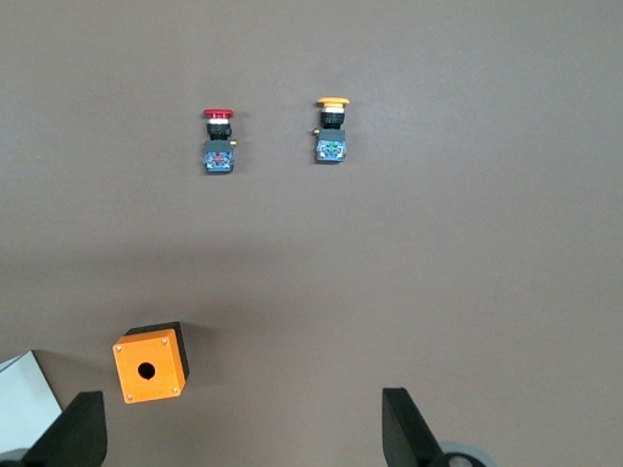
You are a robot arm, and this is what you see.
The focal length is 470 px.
(1) Tell me how far into the scene the red-capped button @ column 213, row 114 sits, measured from the camera. A rough figure will do. Spell it out.
Solution: Fifty-eight centimetres
(2) Tell me how far into the scene the orange box @ column 151, row 359 sits, measured from the camera. A rough figure will do. Spell it out.
Solution: Fifty-eight centimetres
(3) Looking at the picture, what's the actual width of the orange box @ column 151, row 359? A rough figure will do. Spell it out.
Solution: Nine centimetres
